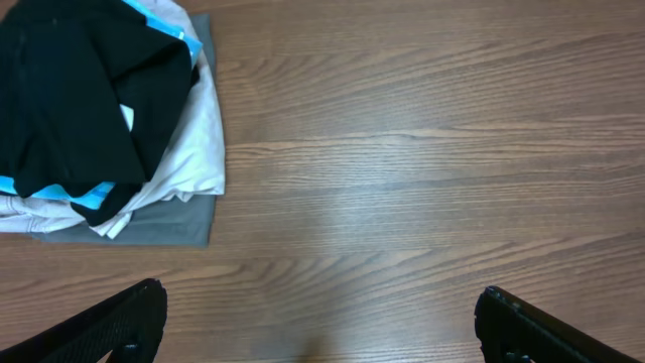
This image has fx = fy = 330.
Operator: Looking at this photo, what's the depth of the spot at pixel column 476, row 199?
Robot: Depth: 0.442 meters.
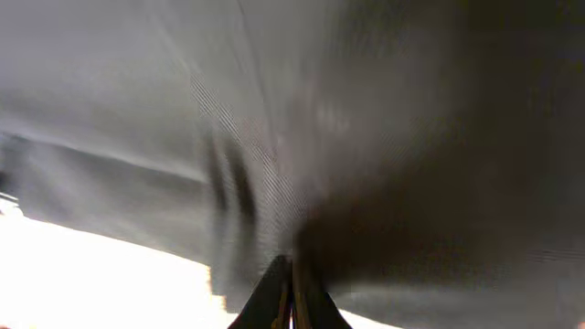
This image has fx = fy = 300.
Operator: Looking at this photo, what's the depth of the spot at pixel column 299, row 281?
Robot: Depth: 0.073 meters.
